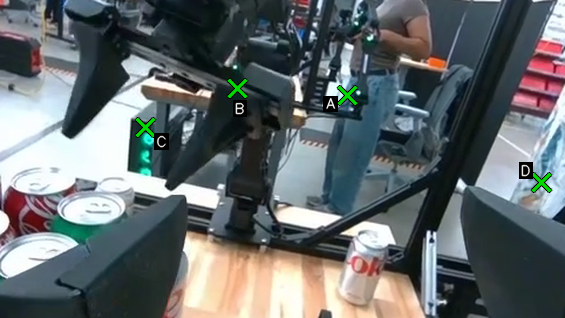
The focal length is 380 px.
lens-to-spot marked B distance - 247 mm.
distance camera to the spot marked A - 2021 mm.
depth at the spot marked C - 2225 mm.
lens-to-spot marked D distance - 2410 mm.
